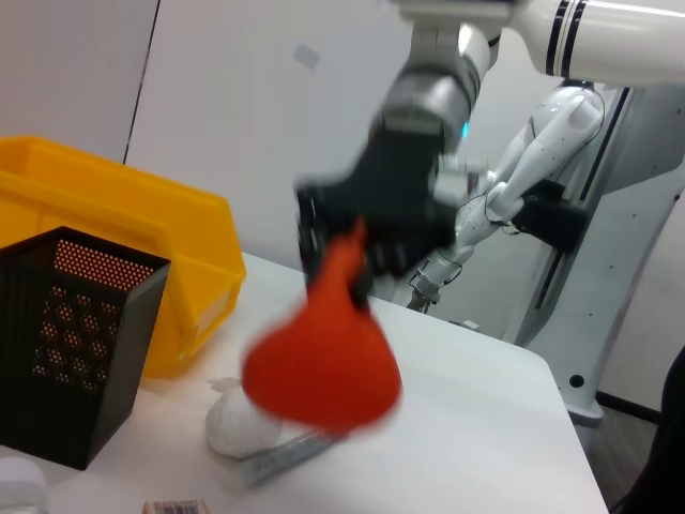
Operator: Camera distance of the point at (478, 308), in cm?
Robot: 268.5
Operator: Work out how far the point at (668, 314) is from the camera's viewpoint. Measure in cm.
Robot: 260.9
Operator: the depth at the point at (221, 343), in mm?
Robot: 577
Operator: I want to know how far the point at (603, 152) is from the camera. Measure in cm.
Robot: 196.7
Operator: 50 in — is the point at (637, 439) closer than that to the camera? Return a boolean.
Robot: false
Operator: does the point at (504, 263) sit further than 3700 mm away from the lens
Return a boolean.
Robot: false
